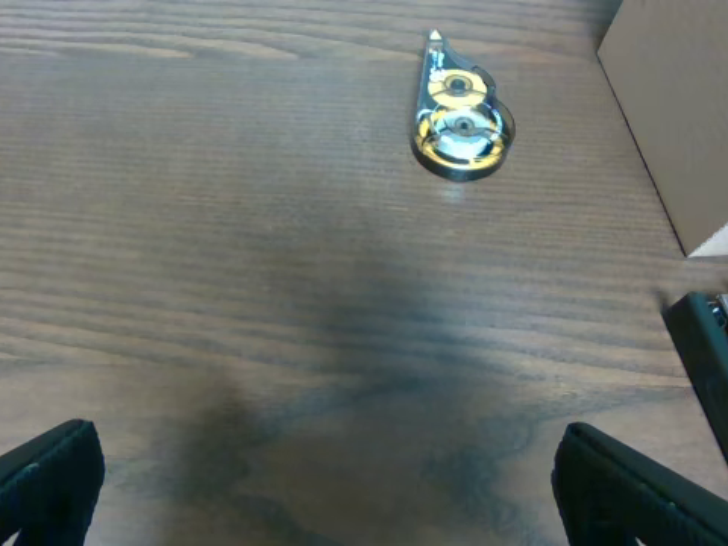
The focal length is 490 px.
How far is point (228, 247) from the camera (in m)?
0.214
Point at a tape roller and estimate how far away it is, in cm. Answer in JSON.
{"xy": [463, 134], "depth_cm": 22.7}
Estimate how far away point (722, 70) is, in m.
0.179
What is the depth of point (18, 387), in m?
0.186
